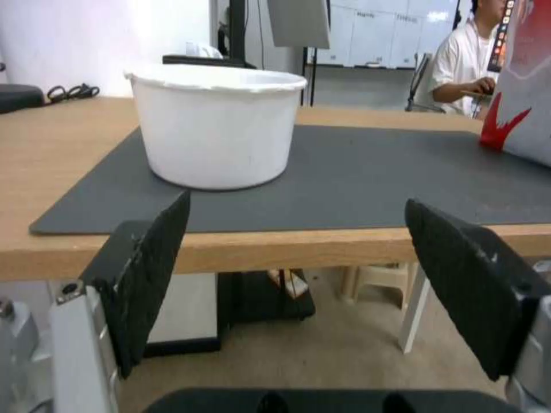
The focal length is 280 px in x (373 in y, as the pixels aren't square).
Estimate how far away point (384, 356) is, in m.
1.198
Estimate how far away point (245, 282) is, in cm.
138.8
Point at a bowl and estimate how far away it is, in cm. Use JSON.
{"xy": [215, 123], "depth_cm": 29.8}
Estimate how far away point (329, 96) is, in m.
3.207
